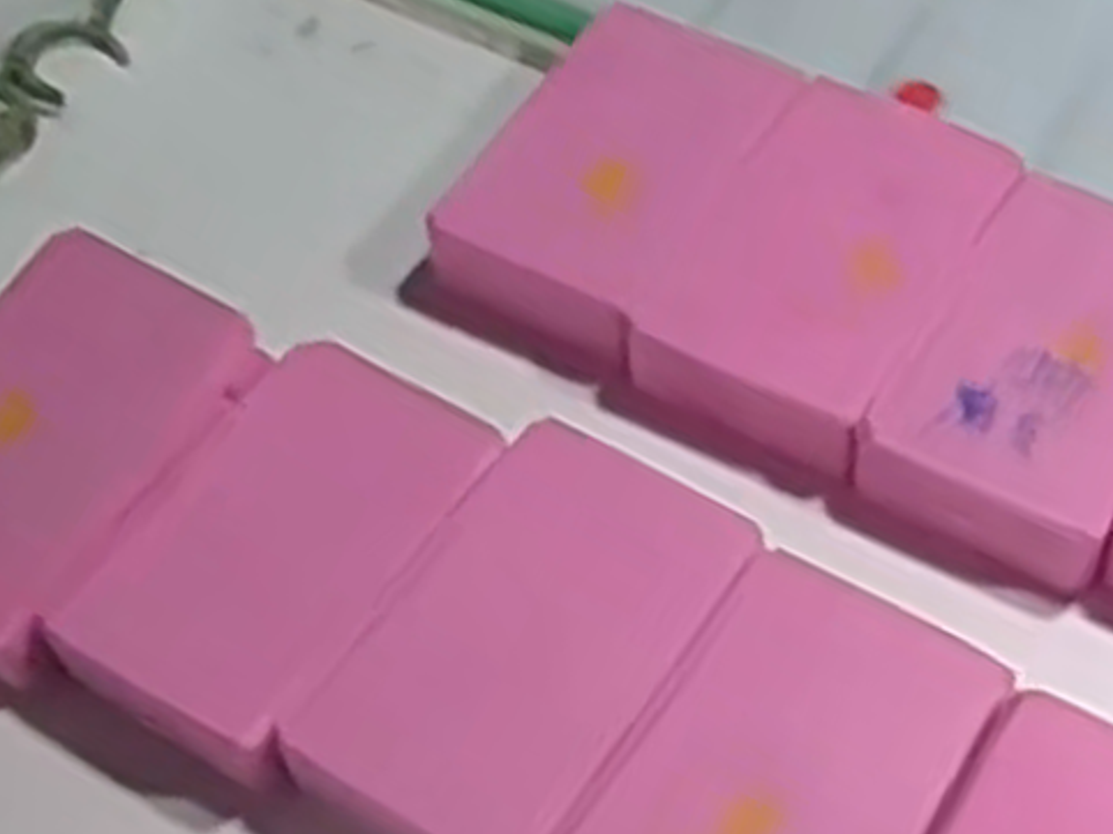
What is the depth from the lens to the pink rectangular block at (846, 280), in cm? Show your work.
Edge pixels: (909, 106), (723, 430)
Actual size across the line of sight ≈ 6.6 cm
Size in the image = √((909 - 723)² + (430 - 106)²) = 374 px
Focal length ≈ 1830 px
Distance from the camera = focal length · actual size / size in the image = 1830 · 6.6 / 374 = 32.3 cm
